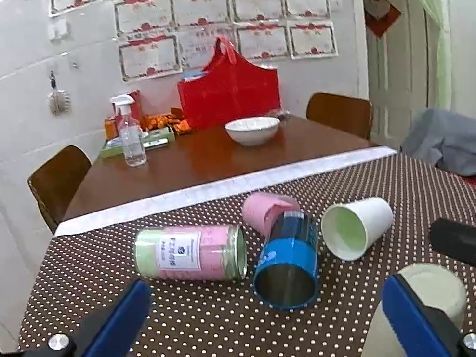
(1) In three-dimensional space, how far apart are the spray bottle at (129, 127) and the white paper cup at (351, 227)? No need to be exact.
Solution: 72 cm
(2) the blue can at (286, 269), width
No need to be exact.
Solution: 6 cm
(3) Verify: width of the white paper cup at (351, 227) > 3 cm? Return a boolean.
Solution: true
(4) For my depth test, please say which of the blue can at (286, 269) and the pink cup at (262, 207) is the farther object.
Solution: the pink cup
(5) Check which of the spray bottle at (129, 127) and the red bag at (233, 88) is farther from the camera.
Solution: the red bag
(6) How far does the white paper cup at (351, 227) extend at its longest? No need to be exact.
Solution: 10 cm
